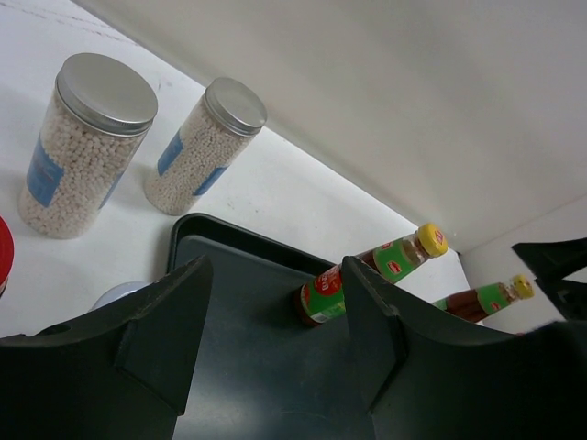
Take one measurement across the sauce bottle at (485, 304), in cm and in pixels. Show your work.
Real span ≈ 4.0 cm
Edge pixels: (480, 286), (488, 315)
Span in the image = sqrt((488 - 480)^2 + (315 - 286)^2) = 30 px
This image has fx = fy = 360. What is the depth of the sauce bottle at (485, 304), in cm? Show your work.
Depth = focal length * real span / span in the image = 360 * 4.0 / 30 = 48.0 cm
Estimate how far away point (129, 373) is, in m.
0.08
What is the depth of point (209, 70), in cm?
57.6
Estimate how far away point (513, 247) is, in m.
0.45
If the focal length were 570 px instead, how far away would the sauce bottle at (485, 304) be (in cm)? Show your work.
Depth = focal length * real span / span in the image = 570 * 4.0 / 30 = 76.0 cm
